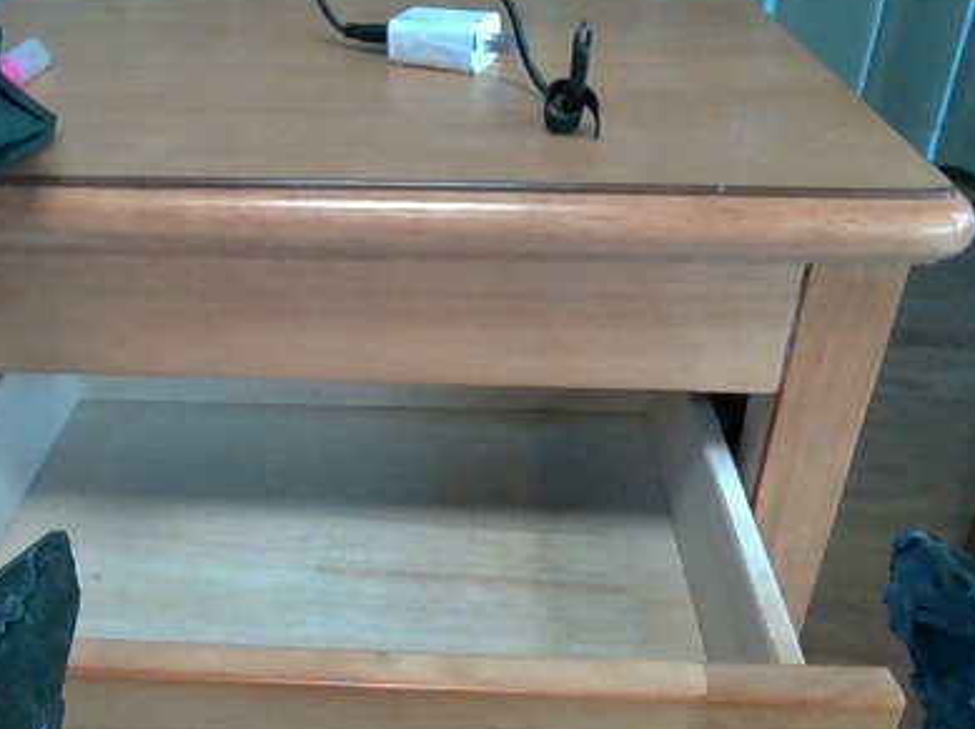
Operator: Planning a pinch grasp on the white plug adapter: how wide is it? Tell me briefly.
Robot: That'd be about 3.0 cm.
Operator: What size is the white plug adapter along its longest edge? Tell me briefly.
Robot: It's about 5.3 cm long.
Operator: Find the distance between the white plug adapter and the camera. Tell me briefly.
Robot: That's 47.5 cm.
Operator: Estimate the real-world distance between the drawer at (x=239, y=685) and the white plug adapter at (x=442, y=38). Tell me briefly.
Robot: approx 31.3 cm
